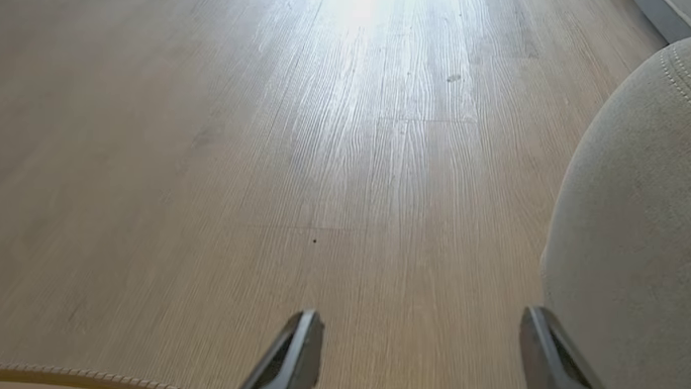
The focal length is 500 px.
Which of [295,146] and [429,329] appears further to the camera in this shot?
[295,146]

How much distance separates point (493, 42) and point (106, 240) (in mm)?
897

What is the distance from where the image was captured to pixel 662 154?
10.66 inches

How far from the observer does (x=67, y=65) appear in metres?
1.14

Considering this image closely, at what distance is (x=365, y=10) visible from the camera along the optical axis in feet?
4.35

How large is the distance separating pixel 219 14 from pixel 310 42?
29.8 cm

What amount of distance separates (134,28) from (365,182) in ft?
2.65

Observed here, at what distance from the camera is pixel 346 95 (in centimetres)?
98.9

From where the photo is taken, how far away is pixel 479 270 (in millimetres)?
616

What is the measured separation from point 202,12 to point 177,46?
211 mm

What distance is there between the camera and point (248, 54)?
3.772 feet

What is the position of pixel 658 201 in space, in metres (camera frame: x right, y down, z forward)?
(0.176, 0.003, 0.261)

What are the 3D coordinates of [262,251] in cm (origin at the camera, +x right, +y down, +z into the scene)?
(-10.7, 7.6, 67.1)

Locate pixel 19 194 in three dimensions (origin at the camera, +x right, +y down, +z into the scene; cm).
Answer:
(-47.2, 0.3, 79.9)

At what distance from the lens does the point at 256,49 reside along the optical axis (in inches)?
45.90

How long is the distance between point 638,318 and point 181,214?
2.041ft

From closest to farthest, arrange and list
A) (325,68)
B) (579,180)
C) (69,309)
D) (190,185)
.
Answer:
(579,180)
(69,309)
(190,185)
(325,68)

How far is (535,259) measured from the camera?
2.042ft

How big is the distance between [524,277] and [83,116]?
813 millimetres

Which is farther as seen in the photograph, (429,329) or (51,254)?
(51,254)

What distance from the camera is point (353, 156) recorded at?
828mm

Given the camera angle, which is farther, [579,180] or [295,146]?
[295,146]

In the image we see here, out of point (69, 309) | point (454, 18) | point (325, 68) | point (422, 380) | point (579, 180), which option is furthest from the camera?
point (454, 18)
